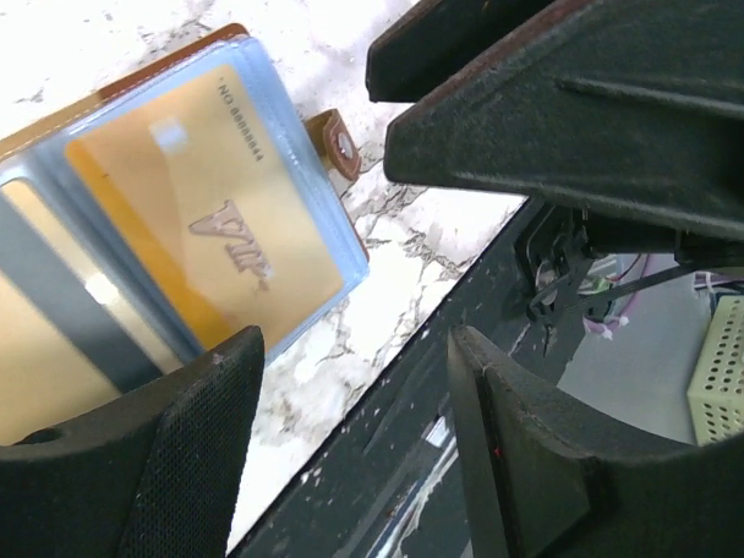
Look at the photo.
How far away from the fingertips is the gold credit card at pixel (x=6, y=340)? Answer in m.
Roughly 0.087 meters.
